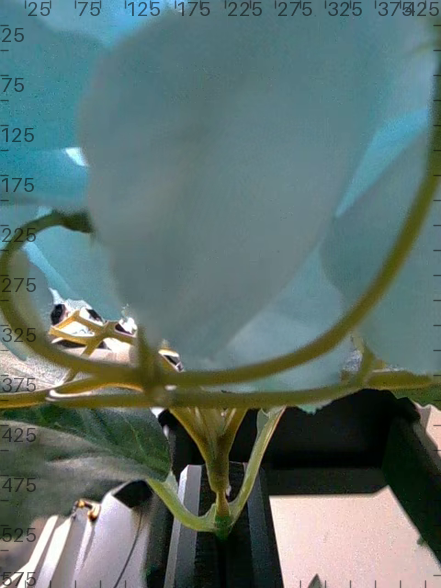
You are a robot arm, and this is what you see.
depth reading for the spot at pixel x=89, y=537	8.4ft.
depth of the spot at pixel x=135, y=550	6.7ft.
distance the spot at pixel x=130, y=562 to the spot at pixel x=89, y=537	2.5ft.
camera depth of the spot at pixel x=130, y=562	6.5ft.
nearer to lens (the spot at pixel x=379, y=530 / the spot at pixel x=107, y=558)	The spot at pixel x=379, y=530.
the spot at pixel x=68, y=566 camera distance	7.9ft.
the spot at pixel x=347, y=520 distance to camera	1.5ft.
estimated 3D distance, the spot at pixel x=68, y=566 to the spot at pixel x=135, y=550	2.5ft.
